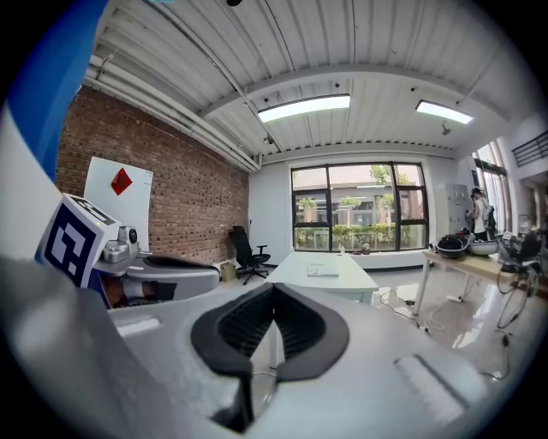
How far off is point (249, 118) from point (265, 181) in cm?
160.0

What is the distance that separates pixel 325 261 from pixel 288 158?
270.4 cm

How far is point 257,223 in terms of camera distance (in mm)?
3320

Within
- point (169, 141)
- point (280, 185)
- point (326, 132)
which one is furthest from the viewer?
point (280, 185)

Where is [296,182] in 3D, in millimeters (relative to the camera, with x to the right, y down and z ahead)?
(578, -994, 3291)

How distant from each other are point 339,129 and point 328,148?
55.3cm

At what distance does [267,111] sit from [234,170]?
5.614ft

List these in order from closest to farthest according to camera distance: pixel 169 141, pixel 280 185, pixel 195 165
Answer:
1. pixel 169 141
2. pixel 195 165
3. pixel 280 185

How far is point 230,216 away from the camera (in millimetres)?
2727

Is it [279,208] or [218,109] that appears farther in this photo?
[279,208]

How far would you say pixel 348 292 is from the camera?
1.742 ft

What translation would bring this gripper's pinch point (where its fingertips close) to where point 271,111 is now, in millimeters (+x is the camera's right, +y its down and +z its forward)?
(-40, -1450, 1279)

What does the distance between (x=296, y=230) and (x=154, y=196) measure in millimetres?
2930

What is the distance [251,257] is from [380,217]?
3068 millimetres

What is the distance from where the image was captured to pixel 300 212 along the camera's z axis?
3244mm

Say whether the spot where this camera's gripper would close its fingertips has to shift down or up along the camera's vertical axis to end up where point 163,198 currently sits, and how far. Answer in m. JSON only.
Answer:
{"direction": "up", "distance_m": 0.341}

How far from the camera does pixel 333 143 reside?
256.9cm

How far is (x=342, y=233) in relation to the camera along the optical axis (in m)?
2.86

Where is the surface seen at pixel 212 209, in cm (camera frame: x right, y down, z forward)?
(-114.5, -19.3, 225.7)

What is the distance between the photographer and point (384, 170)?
2495mm

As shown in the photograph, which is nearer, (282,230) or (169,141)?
(169,141)

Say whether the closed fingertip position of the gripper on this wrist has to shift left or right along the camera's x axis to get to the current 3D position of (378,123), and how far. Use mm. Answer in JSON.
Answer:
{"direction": "right", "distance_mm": 1929}

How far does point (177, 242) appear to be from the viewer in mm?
1595

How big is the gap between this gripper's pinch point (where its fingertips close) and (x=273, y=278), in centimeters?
66.3

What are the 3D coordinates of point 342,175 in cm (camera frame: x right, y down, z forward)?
(166.5, -110.5, 289.4)

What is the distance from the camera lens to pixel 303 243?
319.0 centimetres
